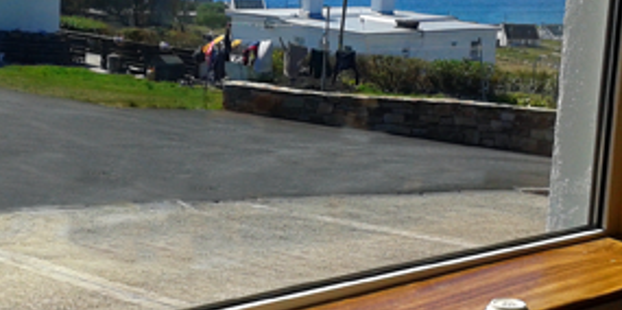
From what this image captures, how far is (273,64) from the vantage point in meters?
3.07

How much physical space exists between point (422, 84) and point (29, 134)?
141 centimetres

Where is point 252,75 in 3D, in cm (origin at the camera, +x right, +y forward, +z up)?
(-16, 301, 21)

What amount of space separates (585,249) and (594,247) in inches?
1.8

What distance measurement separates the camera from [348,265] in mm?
3261

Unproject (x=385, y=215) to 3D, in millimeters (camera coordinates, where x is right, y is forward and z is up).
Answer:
(225, 3443, -184)

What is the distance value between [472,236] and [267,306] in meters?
1.01

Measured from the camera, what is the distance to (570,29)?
392cm

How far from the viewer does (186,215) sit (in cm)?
285

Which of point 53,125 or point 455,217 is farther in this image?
point 455,217

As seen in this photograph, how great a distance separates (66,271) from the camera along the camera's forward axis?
260 cm

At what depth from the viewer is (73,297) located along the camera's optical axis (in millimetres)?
2600

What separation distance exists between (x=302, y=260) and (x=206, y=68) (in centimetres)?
63

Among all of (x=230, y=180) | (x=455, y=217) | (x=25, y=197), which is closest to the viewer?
(x=25, y=197)

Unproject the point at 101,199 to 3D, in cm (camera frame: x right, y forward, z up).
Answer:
(-50, 265, -11)

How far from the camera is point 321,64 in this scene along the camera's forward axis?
321 centimetres

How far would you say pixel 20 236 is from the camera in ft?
8.15

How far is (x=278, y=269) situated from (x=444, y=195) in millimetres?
824

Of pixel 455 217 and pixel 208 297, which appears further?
pixel 455 217

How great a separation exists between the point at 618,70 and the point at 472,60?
20.7 inches

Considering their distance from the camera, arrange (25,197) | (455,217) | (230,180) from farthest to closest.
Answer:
1. (455,217)
2. (230,180)
3. (25,197)

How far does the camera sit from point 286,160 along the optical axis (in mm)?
3151

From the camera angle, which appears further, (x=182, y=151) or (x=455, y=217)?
(x=455, y=217)
